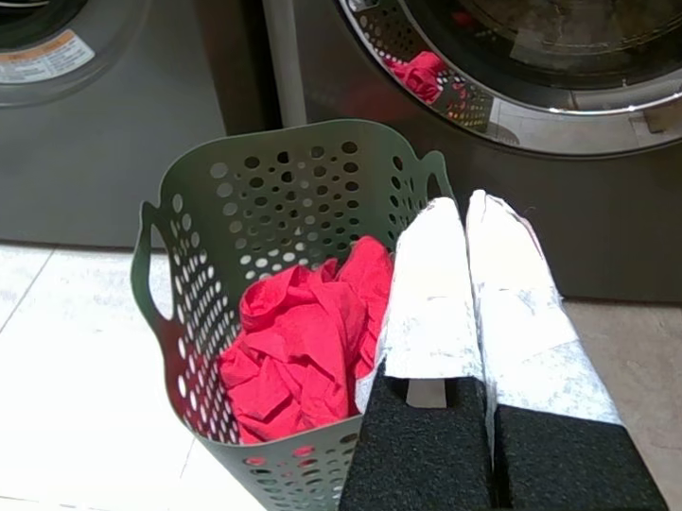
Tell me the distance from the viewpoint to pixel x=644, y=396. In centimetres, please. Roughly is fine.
79 centimetres
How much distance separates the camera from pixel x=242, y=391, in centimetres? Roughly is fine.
69 centimetres
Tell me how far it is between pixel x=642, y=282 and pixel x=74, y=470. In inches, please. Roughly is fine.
31 inches
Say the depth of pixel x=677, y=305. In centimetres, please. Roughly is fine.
88 centimetres
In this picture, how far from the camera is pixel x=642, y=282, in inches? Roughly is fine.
33 inches
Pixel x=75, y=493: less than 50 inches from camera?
yes
